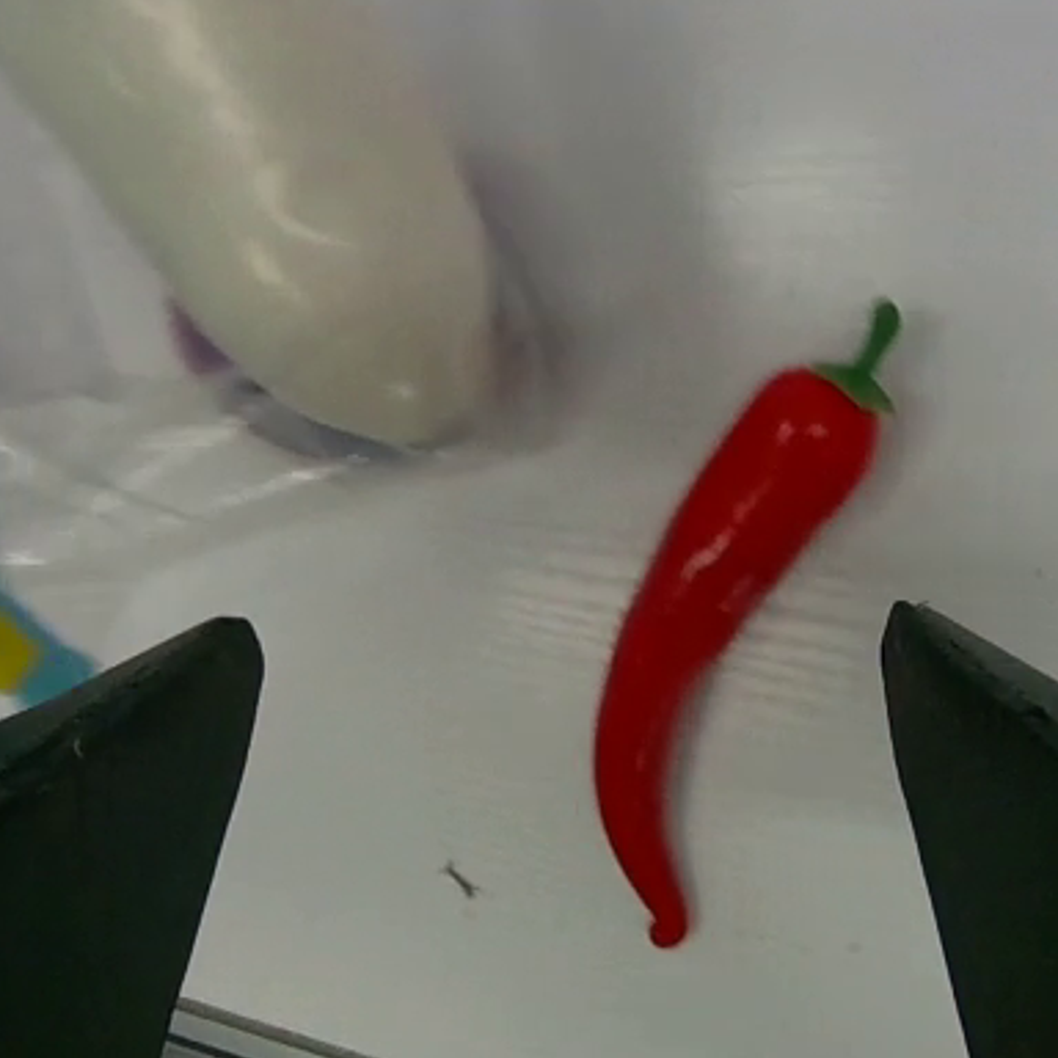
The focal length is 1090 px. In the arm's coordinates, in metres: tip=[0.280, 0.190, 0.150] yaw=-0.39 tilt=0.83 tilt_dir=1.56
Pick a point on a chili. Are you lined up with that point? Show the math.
Chili: pixel (723, 563)
Spot straight below the gripper: (752, 533)
Error right in the image: about -0.007 m
Error up in the image: about -0.007 m
Image right, in the arm's axes = (cos(yaw), sin(yaw)) = (cos(-0.39), sin(-0.39)) = (0.925, -0.380)
Image up, in the arm's axes = (-sin(yaw), cos(yaw)) = (0.380, 0.925)
Move = error right * image right + error up * image up = -0.007 * (0.925, -0.380) + (-0.007) * (0.380, 0.925) = (-0.009, -0.004) m
New position = tip + move = (0.280, 0.190) + (-0.009, -0.004) = (0.271, 0.186) m
Length of the move = sqrt((-0.009)^2 + (-0.004)^2) = 0.010 m
Lined up (within 0.02 m)? 0.010 < 0.02, so yes
